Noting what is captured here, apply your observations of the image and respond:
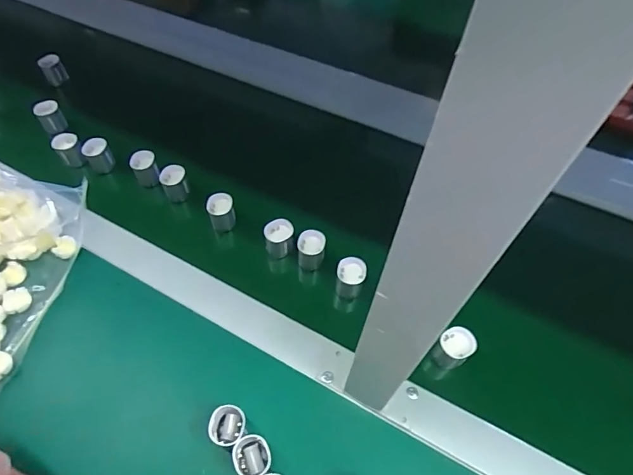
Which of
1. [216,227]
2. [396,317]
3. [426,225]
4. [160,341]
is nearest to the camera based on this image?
[426,225]

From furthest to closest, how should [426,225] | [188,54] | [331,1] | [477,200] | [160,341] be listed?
[331,1], [188,54], [160,341], [426,225], [477,200]

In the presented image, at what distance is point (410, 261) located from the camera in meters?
0.188

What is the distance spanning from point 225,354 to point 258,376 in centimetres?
3.9

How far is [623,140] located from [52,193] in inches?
28.24

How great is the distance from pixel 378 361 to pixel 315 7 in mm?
1044

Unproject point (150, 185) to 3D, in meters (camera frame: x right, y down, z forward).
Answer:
(-0.215, -0.067, 0.541)

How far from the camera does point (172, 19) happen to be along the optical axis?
2.490 feet

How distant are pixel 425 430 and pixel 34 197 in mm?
482

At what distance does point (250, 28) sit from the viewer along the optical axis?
1174 millimetres

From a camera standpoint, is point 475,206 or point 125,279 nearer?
point 475,206

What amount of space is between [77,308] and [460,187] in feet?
1.386

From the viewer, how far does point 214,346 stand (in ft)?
1.362

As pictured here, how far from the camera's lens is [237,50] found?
70.8 centimetres

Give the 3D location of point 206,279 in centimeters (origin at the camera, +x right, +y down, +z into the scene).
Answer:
(-12.1, 4.6, 45.9)

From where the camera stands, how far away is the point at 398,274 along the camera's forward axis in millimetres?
198

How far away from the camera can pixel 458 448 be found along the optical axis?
14.57 inches

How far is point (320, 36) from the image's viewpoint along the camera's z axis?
48.45 inches

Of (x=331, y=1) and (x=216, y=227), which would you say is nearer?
(x=216, y=227)

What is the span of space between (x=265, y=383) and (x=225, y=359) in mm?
46

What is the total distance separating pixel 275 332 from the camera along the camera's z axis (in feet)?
1.403

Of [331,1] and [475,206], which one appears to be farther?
[331,1]

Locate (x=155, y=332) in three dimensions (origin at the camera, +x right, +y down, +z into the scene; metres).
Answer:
(-0.163, 0.096, 0.423)
